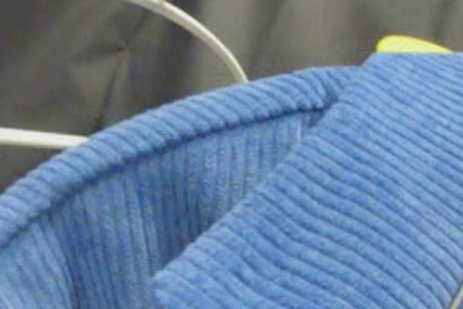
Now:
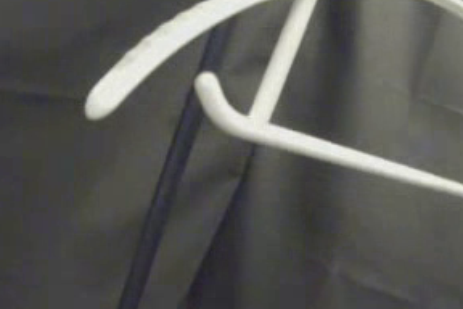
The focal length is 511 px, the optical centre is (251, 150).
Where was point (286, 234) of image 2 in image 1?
hidden
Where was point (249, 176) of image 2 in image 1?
hidden
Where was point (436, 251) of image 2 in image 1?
hidden
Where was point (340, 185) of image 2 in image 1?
hidden
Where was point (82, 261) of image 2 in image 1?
out of view
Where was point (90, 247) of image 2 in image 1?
out of view
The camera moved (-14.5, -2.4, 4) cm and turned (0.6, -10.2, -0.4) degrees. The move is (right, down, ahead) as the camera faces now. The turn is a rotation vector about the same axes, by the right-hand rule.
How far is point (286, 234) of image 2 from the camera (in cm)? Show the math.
Match in image 1: hidden, so can't triangulate
Depth by eye: about 99.2 cm
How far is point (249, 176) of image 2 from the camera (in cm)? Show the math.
Match in image 1: hidden, so can't triangulate
Depth by eye: about 105.5 cm
